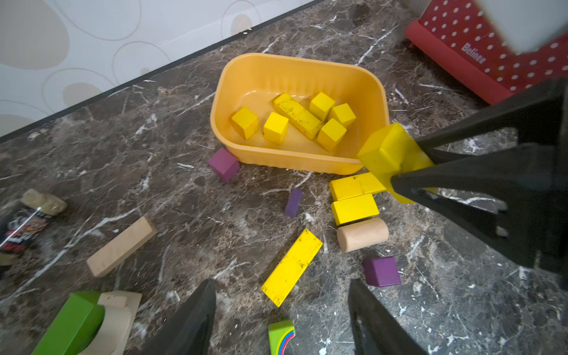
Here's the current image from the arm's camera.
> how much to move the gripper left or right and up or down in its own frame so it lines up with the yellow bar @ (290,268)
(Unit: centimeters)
1.2 cm right; 12.0 cm down
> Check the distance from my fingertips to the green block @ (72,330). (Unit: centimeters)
approx 25.7 cm
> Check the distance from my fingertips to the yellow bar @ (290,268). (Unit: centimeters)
approx 16.4 cm
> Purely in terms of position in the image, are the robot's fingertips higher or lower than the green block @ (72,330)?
higher
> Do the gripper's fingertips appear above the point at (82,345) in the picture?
yes
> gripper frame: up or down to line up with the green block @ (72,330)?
down
